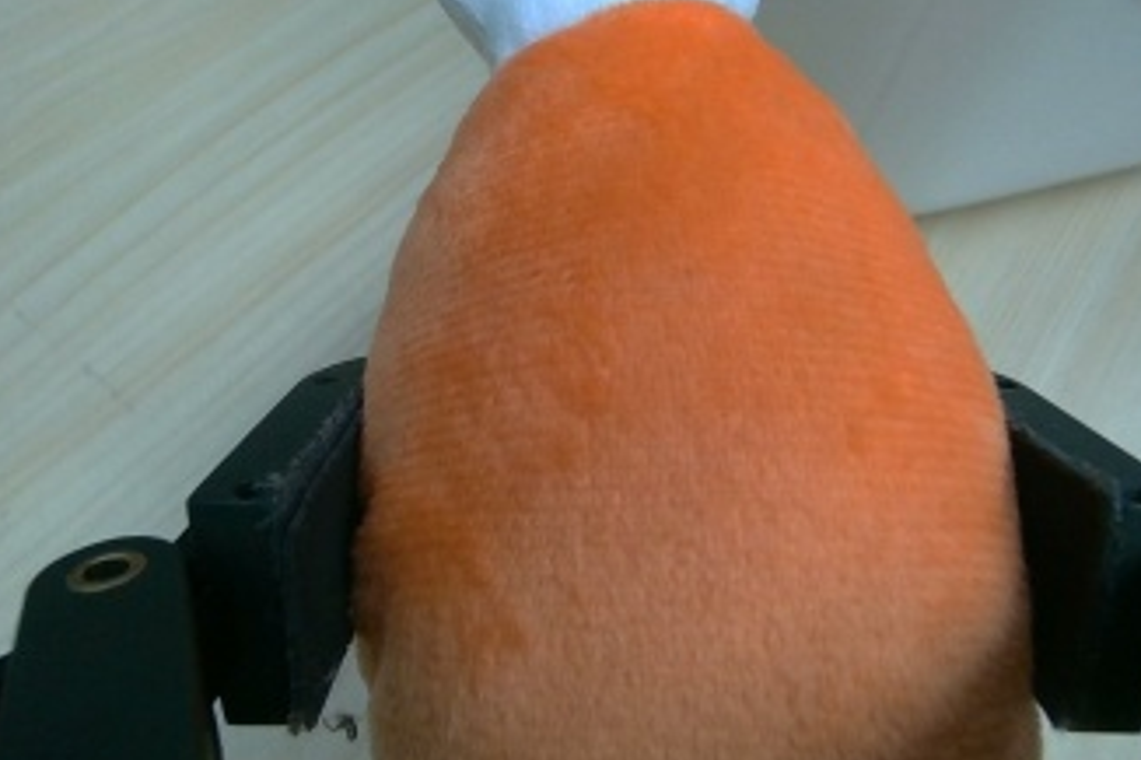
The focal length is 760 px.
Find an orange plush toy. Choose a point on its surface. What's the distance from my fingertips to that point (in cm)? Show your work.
Where the fingertips would meet: pixel (649, 408), depth ≈ 11.4 cm
Orange plush toy: pixel (691, 558), depth ≈ 5.9 cm
Ahead = object depth − fingertip depth = 5.9 − 11.4 = -5.5 cm
Right of the fingertips ≈ -0.1 cm
Down from the fingertips ≈ 0.8 cm
Straight-line distance = √(ahead² + right² + down²) = √((-5.5)² + (-0.1)² + 0.8²) = 5.6 cm
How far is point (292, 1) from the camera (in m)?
0.251
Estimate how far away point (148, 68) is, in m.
0.233
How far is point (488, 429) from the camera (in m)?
0.066
